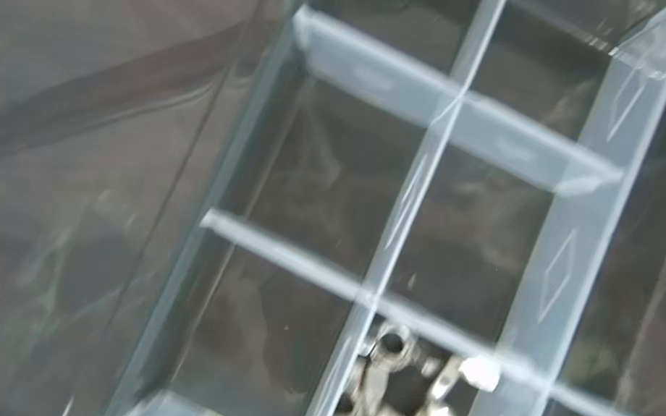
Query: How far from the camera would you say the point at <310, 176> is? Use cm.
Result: 22.3
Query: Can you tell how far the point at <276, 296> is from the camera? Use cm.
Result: 22.0
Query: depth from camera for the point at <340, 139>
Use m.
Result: 0.224
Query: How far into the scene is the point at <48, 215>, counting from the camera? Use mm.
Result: 224
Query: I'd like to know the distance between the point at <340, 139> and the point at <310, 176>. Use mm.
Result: 21
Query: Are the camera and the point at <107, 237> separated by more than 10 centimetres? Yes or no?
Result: yes
